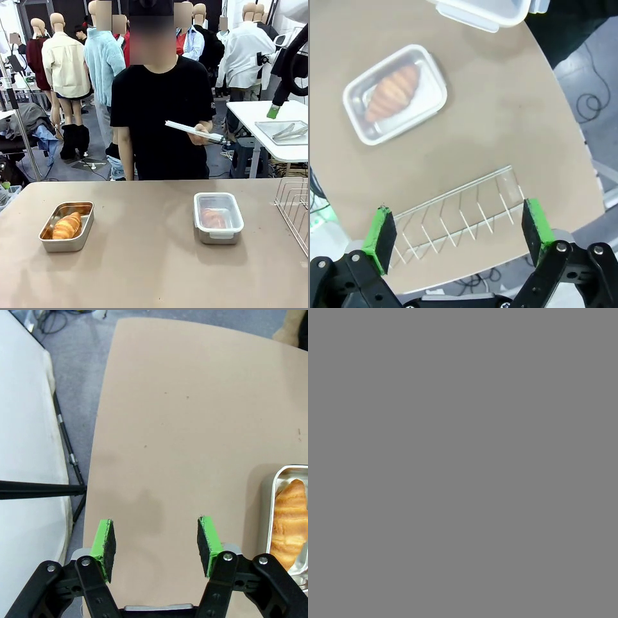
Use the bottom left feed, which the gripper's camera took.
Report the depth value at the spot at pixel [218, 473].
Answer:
323 millimeters
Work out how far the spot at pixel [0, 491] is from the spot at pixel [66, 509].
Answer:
672 millimeters
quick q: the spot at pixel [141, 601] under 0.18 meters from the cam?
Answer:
no
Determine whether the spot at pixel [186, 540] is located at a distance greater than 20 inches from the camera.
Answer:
no
